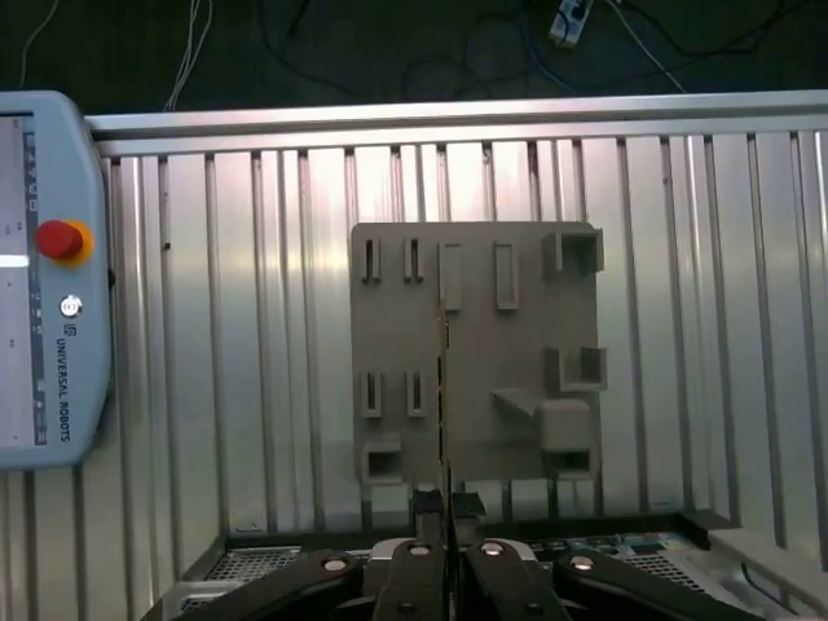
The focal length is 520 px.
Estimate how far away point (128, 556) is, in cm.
42.1
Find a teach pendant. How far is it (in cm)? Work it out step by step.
Location: (39, 272)
Edges: (56, 92), (56, 466)
Apparent span = 466 − 92 = 374 px
Real span ≈ 29.1 cm
Depth = focal length × real span / apparent span = 520 × 29.1 / 374 = 40.5 cm
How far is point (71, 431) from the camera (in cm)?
39.0
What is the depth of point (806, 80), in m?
1.339
